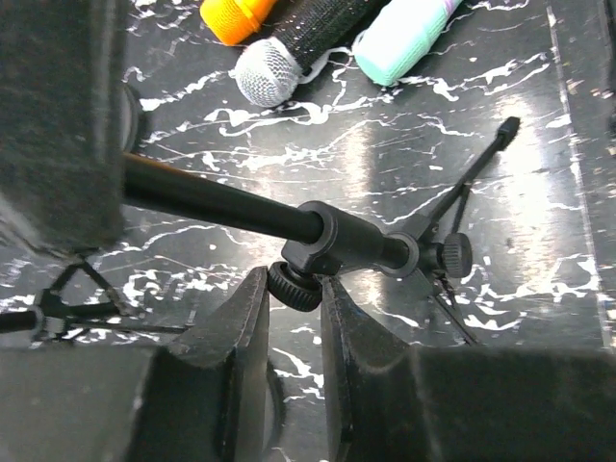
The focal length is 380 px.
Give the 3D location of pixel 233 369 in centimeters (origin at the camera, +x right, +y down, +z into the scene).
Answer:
(-1.3, 2.5, 7.1)

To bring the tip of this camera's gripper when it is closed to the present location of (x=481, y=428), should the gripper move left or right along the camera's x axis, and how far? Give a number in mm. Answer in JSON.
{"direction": "right", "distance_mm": 16}

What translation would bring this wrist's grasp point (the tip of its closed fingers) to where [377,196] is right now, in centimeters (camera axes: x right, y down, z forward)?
(6.3, -4.8, 15.0)

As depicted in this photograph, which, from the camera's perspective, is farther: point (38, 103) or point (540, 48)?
point (540, 48)

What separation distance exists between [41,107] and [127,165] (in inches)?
0.61

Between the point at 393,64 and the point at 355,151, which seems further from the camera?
the point at 355,151

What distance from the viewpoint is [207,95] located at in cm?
36.2

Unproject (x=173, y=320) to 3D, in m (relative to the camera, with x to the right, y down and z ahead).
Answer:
(-0.120, 0.081, 0.354)

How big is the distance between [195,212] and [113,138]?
0.024 meters

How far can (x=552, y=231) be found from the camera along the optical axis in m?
0.257

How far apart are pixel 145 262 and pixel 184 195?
1.064 ft

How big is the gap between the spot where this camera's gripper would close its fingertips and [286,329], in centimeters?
17.7

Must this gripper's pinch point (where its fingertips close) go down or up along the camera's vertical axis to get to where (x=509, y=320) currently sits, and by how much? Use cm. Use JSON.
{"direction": "down", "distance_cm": 4.2}

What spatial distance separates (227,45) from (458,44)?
208 mm

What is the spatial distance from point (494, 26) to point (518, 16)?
1.7 centimetres

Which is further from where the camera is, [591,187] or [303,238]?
[591,187]

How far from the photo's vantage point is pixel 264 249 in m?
0.328

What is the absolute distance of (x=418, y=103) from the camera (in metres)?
0.295

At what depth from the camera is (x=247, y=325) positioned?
0.091 metres

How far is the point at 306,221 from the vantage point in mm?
109

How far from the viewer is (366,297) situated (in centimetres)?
29.6

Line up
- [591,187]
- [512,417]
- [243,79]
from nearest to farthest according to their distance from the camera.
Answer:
[512,417]
[591,187]
[243,79]

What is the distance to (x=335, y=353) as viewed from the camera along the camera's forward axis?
3.74 inches

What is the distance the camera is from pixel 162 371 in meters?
0.041

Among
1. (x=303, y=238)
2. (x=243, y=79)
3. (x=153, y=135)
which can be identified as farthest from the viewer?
(x=153, y=135)

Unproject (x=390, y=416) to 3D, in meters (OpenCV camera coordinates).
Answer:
(0.013, 0.026, 0.053)

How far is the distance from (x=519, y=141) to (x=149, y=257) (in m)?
0.334
